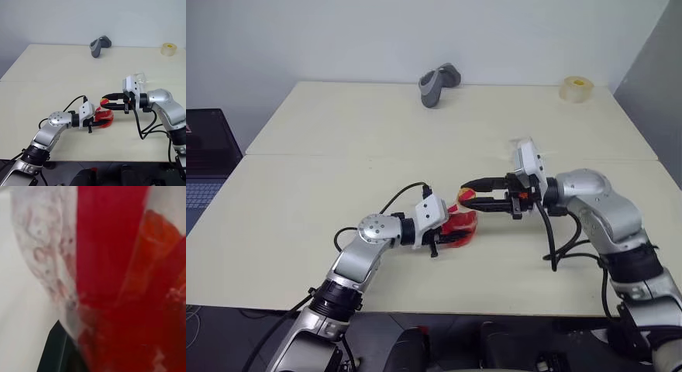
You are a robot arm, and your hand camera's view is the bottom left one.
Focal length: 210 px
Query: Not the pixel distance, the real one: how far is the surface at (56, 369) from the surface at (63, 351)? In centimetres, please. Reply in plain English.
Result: About 0.6 cm, straight-line.
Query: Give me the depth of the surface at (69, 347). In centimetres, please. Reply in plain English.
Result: 6.5 cm.
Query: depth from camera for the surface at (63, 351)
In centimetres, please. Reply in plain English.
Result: 6.4 cm from the camera.
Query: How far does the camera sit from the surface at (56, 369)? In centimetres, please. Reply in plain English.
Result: Estimated at 6.0 cm.
